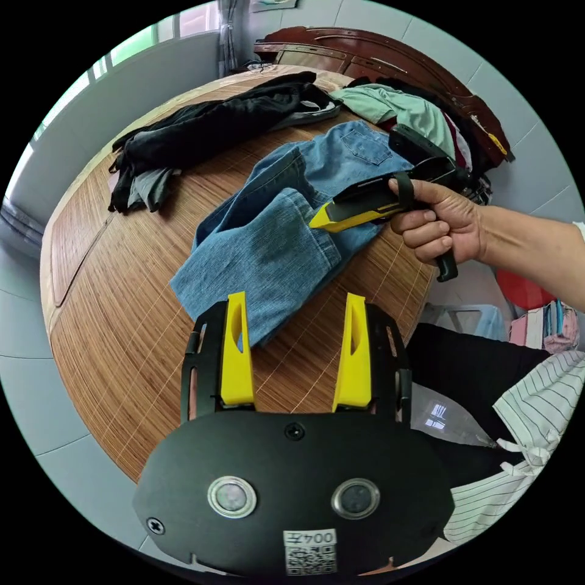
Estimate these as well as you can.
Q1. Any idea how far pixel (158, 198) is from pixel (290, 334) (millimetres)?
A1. 578

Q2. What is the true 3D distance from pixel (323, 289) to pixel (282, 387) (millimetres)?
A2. 261

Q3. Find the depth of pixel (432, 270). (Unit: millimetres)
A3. 487

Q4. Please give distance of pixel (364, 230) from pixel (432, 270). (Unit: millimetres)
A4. 307

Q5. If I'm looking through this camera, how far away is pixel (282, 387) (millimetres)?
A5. 376

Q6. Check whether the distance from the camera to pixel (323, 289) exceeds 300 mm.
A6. yes

